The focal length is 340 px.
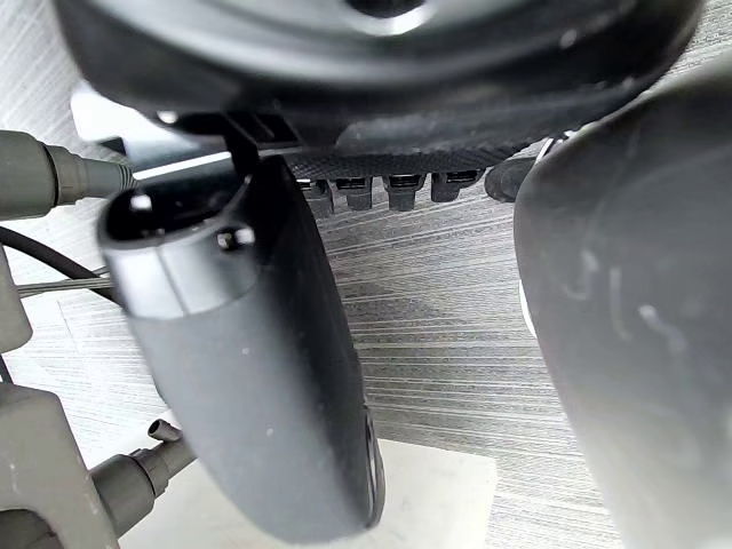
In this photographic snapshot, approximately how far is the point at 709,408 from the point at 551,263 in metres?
0.053

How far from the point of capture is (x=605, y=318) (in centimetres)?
7.9

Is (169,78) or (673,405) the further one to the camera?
(673,405)

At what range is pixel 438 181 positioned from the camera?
11.3cm

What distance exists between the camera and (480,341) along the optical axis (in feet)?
2.158

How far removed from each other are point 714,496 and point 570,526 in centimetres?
77.7

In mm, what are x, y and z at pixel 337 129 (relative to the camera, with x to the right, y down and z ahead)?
(-5, -24, 55)

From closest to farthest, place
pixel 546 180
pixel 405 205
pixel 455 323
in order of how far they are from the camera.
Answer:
pixel 546 180, pixel 405 205, pixel 455 323

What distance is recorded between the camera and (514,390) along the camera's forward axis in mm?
653

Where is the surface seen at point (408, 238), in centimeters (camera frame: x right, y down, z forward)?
(7.3, -8.0, 67.0)

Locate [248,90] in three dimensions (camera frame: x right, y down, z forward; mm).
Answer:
(-16, -24, 45)

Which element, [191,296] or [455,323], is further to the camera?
[455,323]

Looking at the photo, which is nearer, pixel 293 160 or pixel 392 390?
pixel 293 160

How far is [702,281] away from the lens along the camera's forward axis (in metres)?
0.069

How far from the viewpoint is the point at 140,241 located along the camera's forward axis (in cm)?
4.2

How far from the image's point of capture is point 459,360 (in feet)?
2.259

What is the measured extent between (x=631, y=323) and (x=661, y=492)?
2.07 inches

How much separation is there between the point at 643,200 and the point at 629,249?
0.41 inches

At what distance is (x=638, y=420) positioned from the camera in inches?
3.34

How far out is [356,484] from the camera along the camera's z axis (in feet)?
0.215

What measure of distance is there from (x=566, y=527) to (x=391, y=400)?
16.11 inches

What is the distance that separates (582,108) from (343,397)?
0.195 ft

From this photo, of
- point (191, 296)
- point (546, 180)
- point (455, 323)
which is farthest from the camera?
point (455, 323)
